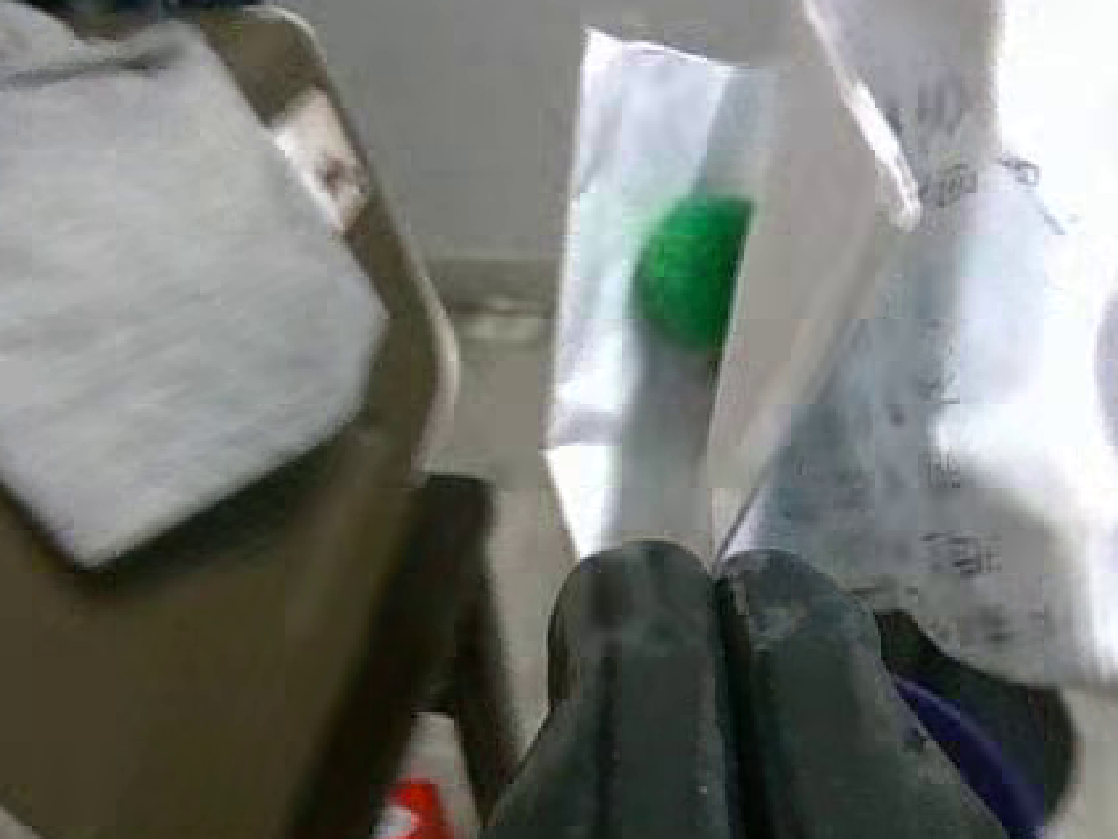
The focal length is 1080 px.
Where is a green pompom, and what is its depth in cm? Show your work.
Pixel: (689, 265)
Opposite edges: (674, 338), (704, 196)
Span in the image = √((704 - 674)² + (338 - 196)²) = 145 px
Real span ≈ 1.8 cm
Distance = focal length · real span / span in the image = 1080 · 1.8 / 145 = 13.4 cm
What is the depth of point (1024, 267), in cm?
10.6
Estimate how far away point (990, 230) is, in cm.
10.5
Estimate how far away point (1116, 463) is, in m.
0.107
